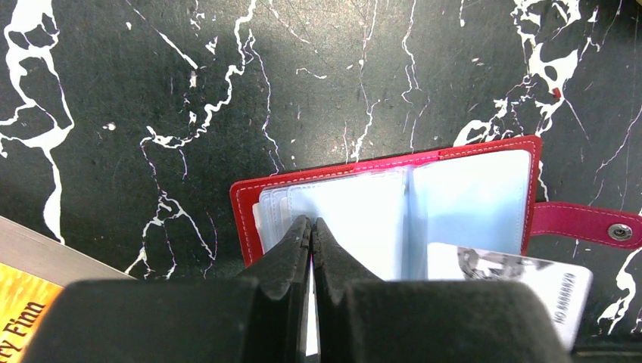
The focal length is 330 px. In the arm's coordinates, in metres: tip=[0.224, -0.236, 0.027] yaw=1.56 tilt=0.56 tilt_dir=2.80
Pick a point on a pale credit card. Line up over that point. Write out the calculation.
Pale credit card: pixel (558, 281)
Spot straight below the gripper: (305, 212)
Gap right in the picture ≈ 0.080 m
Gap up in the picture ≈ -0.003 m
Picture right, in the arm's axes = (cos(yaw), sin(yaw)) = (cos(1.56), sin(1.56)) = (0.011, 1.000)
Picture up, in the arm's axes = (-sin(yaw), cos(yaw)) = (-1.000, 0.011)
Move = gap right × picture right + gap up × picture up = 0.080 × (0.011, 1.000) + (-0.003) × (-1.000, 0.011) = (0.004, 0.080) m
Target = tip + move = (0.224, -0.236) + (0.004, 0.080) = (0.228, -0.156) m
Length of the move = √(0.004² + 0.080²) = 0.080 m
Lined up to begin with (within 0.02 m)? 0.080 ≥ 0.02, so no
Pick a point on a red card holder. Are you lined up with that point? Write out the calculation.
Red card holder: pixel (607, 227)
Spot straight below the gripper: (305, 212)
Gap right in the picture ≈ 0.160 m
Gap up in the picture ≈ -0.012 m
Picture right, in the arm's axes = (cos(yaw), sin(yaw)) = (cos(1.56), sin(1.56)) = (0.011, 1.000)
Picture up, in the arm's axes = (-sin(yaw), cos(yaw)) = (-1.000, 0.011)
Move = gap right × picture right + gap up × picture up = 0.160 × (0.011, 1.000) + (-0.012) × (-1.000, 0.011) = (0.014, 0.160) m
Target = tip + move = (0.224, -0.236) + (0.014, 0.160) = (0.238, -0.076) m
Length of the move = √(0.014² + 0.160²) = 0.161 m
Lined up (within 0.02 m)? 0.161 ≥ 0.02, so no
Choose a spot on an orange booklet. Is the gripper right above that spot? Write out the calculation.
Orange booklet: pixel (27, 293)
Spot straight below the gripper: (305, 212)
Gap right in the picture ≈ -0.114 m
Gap up in the picture ≈ -0.015 m
Picture right, in the arm's axes = (cos(yaw), sin(yaw)) = (cos(1.56), sin(1.56)) = (0.011, 1.000)
Picture up, in the arm's axes = (-sin(yaw), cos(yaw)) = (-1.000, 0.011)
Move = gap right × picture right + gap up × picture up = -0.114 × (0.011, 1.000) + (-0.015) × (-1.000, 0.011) = (0.014, -0.114) m
Target = tip + move = (0.224, -0.236) + (0.014, -0.114) = (0.238, -0.350) m
Length of the move = √(0.014² + (-0.114)²) = 0.115 m
Lined up (within 0.02 m)? 0.115 ≥ 0.02, so no
